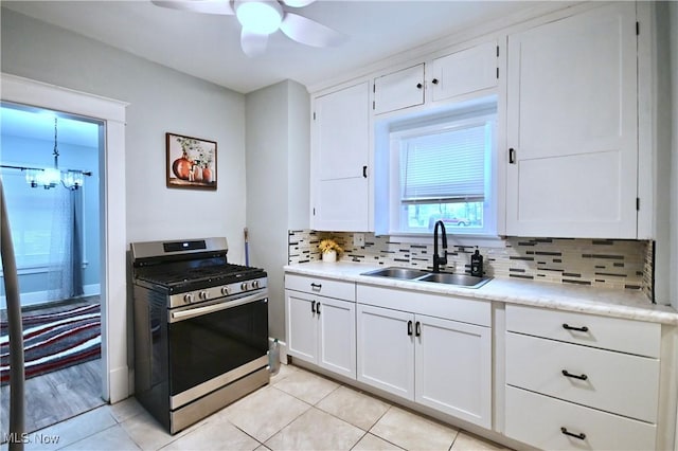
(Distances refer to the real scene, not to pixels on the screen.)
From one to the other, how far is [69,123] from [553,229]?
5282 mm

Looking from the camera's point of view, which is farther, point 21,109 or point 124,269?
point 124,269

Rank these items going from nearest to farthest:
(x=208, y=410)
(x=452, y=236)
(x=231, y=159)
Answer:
(x=208, y=410) → (x=452, y=236) → (x=231, y=159)

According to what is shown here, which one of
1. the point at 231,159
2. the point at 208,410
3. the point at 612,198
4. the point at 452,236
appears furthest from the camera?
the point at 231,159

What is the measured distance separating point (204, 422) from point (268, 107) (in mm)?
2582

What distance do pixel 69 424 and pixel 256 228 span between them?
1.89 m

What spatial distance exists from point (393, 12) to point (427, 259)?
5.87 feet

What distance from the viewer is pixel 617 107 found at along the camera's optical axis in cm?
172

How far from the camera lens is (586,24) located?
1.79m

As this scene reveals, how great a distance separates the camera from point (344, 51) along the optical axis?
2.42 metres

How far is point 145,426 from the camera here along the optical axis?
80.5 inches

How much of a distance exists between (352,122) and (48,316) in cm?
468

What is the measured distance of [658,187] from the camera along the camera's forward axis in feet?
5.27

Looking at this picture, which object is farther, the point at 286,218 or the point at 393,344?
the point at 286,218

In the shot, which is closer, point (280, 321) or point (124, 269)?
point (124, 269)

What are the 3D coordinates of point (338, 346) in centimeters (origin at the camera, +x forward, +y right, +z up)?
(249, 0, -94)

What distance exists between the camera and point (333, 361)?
99.3 inches

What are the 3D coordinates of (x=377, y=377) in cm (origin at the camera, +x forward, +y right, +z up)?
(228, 27, -107)

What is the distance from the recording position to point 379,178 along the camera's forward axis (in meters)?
2.75

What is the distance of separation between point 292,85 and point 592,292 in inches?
107

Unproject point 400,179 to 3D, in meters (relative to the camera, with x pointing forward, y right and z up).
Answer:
(2.89, 0.56, 0.41)

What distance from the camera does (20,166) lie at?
455cm

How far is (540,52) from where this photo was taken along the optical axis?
192 centimetres
